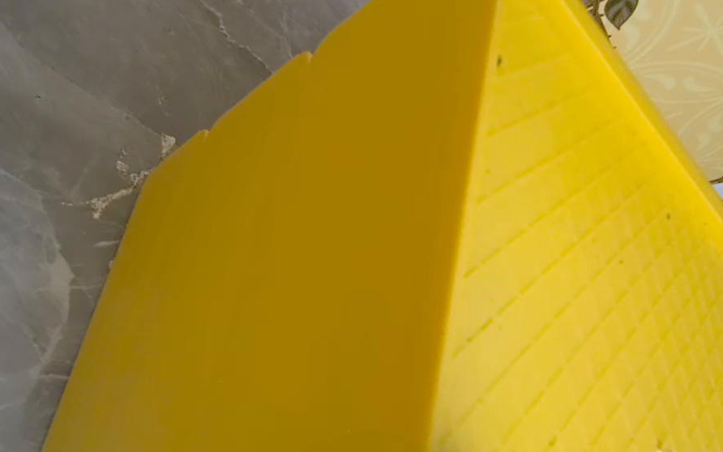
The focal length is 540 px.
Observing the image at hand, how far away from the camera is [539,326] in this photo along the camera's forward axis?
0.111 metres

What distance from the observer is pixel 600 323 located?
0.425ft

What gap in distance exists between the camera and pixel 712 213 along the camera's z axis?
18.9cm

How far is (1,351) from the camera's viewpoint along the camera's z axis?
22.7cm

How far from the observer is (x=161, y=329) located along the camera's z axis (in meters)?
0.173

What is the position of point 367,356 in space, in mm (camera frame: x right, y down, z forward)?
(1, 22, 94)

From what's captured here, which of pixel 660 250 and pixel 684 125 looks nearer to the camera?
pixel 660 250

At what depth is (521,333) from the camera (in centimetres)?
10.6

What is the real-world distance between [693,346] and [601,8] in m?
0.390

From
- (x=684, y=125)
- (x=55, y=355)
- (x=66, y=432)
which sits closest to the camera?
(x=66, y=432)

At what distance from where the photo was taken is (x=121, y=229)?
27.1 cm

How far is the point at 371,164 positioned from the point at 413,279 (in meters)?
0.033

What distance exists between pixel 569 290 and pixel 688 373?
0.223 feet

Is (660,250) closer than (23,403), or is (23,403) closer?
(660,250)

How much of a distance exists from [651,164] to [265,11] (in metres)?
0.263

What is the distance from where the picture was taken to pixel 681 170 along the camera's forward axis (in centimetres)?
17.7

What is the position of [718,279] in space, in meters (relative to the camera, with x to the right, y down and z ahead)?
(0.125, 0.018, 0.191)

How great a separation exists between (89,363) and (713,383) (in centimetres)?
23.3

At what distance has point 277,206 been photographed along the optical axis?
0.144 metres

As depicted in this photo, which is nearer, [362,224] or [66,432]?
[362,224]

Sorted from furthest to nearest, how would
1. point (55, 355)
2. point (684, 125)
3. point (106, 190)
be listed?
point (684, 125) → point (106, 190) → point (55, 355)

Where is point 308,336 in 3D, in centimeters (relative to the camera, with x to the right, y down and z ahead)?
(-1.1, 2.2, 10.9)

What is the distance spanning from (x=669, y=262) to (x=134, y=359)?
176mm
